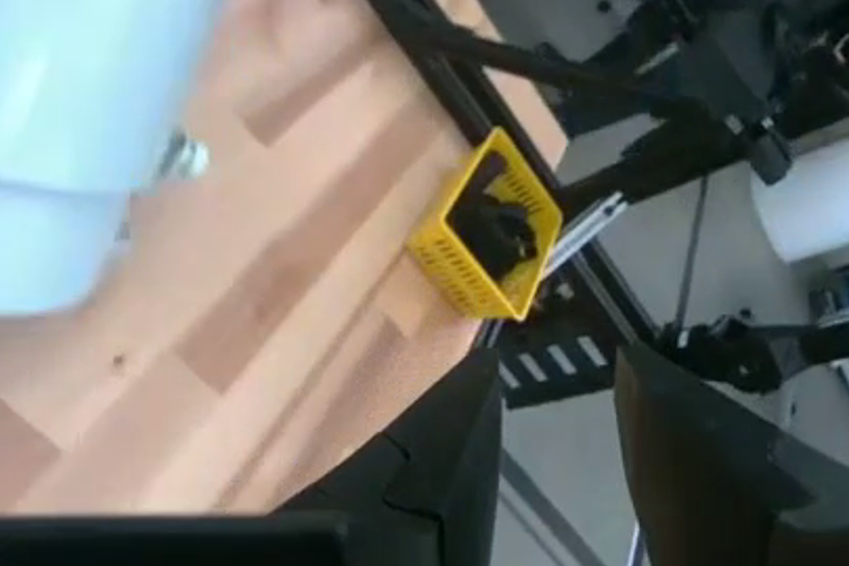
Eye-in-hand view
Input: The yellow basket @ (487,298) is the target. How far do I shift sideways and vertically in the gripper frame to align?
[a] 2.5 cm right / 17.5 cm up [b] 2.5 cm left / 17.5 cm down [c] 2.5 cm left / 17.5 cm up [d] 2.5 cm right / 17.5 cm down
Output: b
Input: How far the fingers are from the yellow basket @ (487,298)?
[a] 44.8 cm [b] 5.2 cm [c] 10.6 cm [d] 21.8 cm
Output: a
